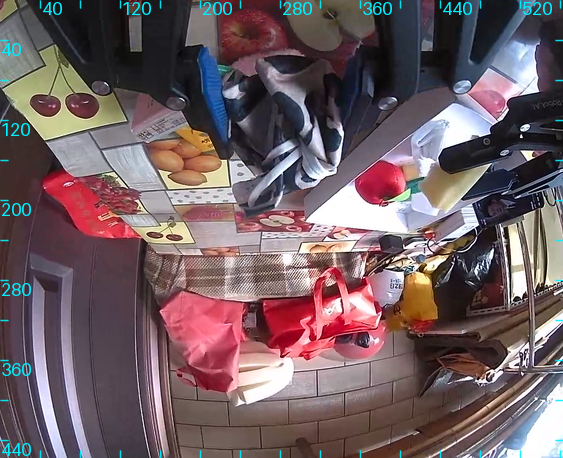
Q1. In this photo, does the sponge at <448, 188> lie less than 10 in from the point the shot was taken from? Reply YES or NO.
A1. YES

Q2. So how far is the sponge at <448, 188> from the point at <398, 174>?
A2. 6.7 in

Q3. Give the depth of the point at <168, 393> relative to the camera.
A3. 31.5 in

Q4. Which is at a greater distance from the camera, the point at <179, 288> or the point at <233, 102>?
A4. the point at <179, 288>

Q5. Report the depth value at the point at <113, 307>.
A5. 27.0 in

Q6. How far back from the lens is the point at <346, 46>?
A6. 6.5 in

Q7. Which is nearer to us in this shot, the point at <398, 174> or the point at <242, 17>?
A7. the point at <242, 17>

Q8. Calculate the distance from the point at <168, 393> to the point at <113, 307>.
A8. 16.3 in

